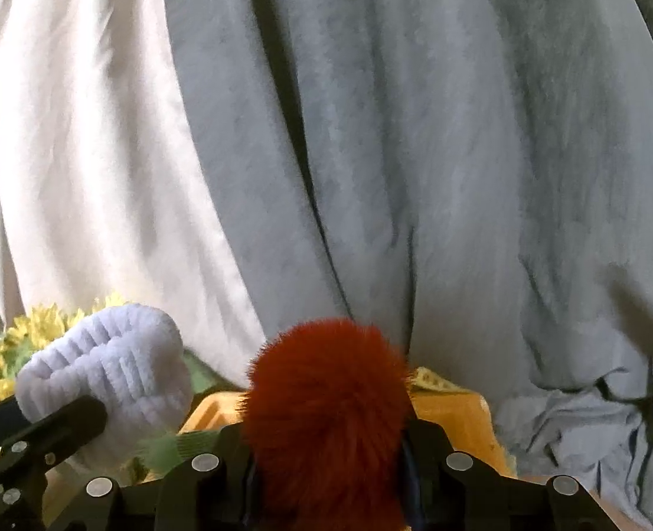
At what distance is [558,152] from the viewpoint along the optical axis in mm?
289

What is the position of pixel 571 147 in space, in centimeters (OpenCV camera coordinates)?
(22.6, -11.5, 27.0)

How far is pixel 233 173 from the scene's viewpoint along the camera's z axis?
13.77 inches

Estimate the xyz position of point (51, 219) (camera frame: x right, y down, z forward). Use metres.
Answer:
(-0.372, -0.071, 0.387)

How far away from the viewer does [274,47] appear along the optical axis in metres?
0.308

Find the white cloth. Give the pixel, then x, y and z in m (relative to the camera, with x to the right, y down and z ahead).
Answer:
(113,381), at (-0.088, 0.045, 0.125)

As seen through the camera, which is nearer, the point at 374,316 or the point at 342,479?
the point at 342,479

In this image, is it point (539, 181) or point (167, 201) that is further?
point (167, 201)

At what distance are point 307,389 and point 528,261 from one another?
37.3 centimetres

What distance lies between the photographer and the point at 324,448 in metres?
0.081

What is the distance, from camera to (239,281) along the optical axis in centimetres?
47.9

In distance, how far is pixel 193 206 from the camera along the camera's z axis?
0.444m

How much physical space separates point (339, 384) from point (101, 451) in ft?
0.384

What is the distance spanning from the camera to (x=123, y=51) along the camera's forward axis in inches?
13.86

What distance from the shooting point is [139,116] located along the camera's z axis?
385 mm

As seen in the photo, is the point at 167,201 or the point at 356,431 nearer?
the point at 356,431

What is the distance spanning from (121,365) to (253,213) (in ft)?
0.781

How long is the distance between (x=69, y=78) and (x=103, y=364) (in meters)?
0.470
